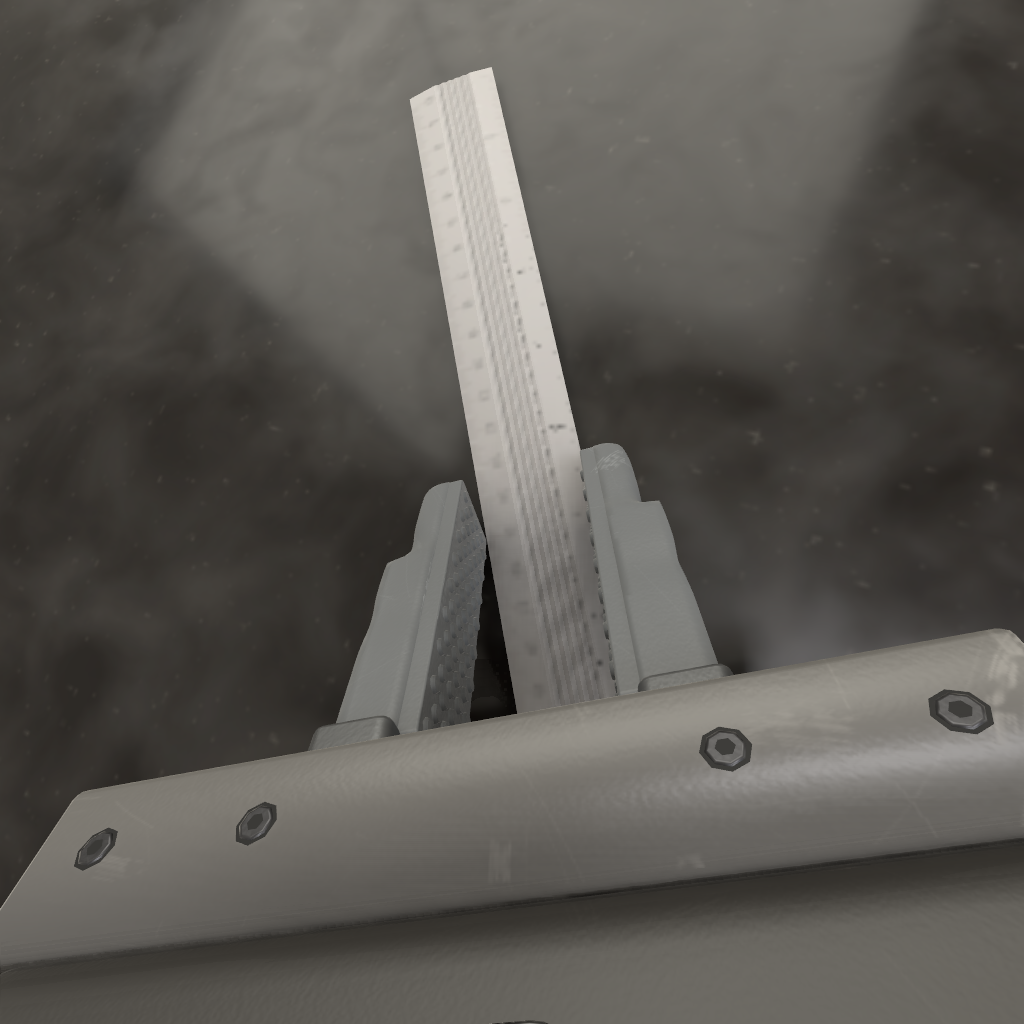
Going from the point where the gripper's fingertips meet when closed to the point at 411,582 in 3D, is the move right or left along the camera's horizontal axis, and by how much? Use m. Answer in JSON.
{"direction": "left", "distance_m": 0.024}

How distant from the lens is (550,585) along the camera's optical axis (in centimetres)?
15.3

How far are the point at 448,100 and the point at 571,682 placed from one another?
7.35 inches

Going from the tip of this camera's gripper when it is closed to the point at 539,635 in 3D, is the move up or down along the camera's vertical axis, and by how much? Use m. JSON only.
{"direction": "down", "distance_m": 0.034}

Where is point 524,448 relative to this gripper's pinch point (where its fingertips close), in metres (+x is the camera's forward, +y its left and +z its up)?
(0.010, 0.001, 0.013)

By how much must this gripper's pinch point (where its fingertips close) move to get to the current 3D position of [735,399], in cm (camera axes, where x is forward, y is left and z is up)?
(0.5, -5.3, 2.6)

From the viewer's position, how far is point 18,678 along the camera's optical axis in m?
0.189

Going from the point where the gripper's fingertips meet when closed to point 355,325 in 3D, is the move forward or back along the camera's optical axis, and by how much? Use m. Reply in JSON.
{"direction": "forward", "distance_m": 0.038}

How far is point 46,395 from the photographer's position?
8.48 inches

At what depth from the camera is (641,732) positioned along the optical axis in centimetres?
6.3

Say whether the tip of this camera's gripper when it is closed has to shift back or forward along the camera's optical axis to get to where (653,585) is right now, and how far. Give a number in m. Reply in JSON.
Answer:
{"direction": "back", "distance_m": 0.056}

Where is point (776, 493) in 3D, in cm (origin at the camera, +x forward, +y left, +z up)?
(15.2, -6.5, 0.5)

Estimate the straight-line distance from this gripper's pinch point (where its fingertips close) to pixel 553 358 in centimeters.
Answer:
4.2

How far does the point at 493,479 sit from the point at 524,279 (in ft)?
0.198

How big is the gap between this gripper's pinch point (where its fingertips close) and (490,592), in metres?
0.028

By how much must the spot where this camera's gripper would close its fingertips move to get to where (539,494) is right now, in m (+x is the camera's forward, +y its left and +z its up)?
(0.005, -0.002, 0.001)

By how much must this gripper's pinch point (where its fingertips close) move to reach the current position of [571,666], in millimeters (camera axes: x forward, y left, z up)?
(-7, -10, -41)

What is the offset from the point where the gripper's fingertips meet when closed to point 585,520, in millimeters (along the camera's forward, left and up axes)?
(1, -14, -6)

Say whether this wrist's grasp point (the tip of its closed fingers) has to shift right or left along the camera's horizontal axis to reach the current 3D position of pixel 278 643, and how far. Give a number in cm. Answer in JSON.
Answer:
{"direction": "left", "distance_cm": 7.0}

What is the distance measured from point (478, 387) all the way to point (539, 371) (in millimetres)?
18
